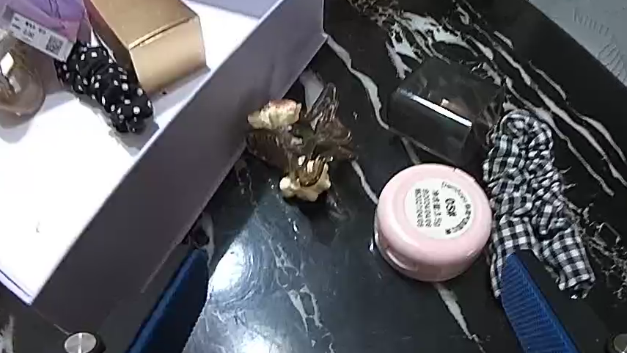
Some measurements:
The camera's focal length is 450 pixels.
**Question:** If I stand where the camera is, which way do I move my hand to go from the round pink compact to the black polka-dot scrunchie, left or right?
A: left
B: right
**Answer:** A

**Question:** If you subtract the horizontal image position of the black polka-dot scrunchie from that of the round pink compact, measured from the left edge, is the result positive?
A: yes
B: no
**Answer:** A

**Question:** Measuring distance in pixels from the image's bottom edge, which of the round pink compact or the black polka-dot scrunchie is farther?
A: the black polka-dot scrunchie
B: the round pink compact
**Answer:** A

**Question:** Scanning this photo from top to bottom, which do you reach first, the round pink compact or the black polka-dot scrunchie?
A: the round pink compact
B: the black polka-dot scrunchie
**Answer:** B

